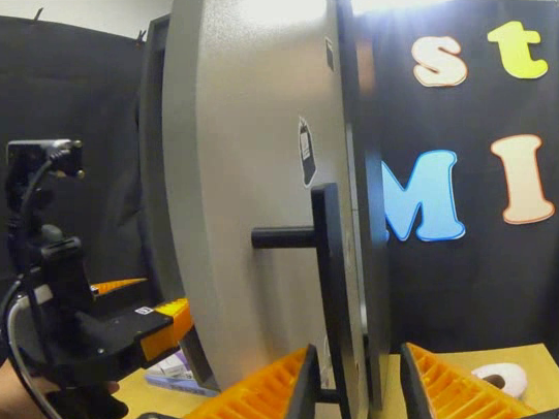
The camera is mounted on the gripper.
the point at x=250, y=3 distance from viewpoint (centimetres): 13.0
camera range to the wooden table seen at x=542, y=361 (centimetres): 50.5
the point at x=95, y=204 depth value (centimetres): 99.6
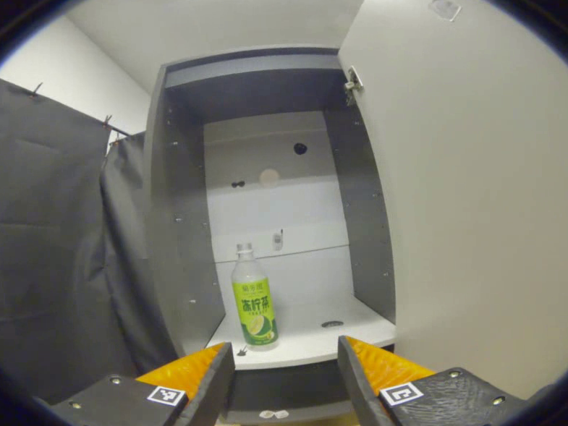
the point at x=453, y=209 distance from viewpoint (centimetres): 20.7
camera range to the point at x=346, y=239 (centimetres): 62.9
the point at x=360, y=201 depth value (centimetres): 50.5
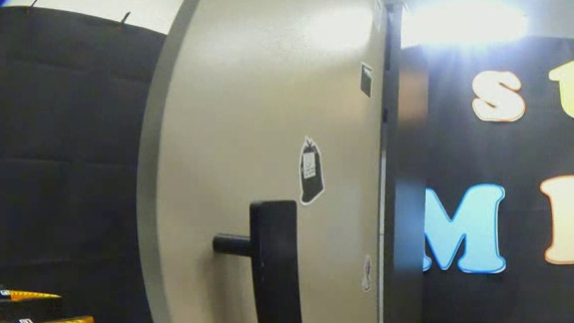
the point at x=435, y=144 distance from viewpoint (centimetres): 83.9
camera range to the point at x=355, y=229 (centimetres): 31.0
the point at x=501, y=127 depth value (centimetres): 74.2
